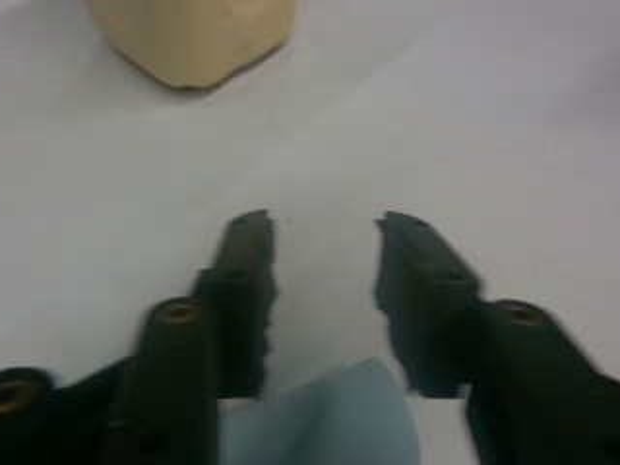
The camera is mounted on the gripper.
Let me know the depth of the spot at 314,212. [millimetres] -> Looks like 172 mm.
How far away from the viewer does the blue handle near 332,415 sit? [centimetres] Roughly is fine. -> I'd say 13 cm.
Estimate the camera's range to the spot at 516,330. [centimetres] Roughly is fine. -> It's roughly 7 cm from the lens.
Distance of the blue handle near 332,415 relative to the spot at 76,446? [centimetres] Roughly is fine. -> They're about 9 cm apart.
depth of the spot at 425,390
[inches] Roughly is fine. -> Around 3 in.
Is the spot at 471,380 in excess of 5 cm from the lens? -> yes
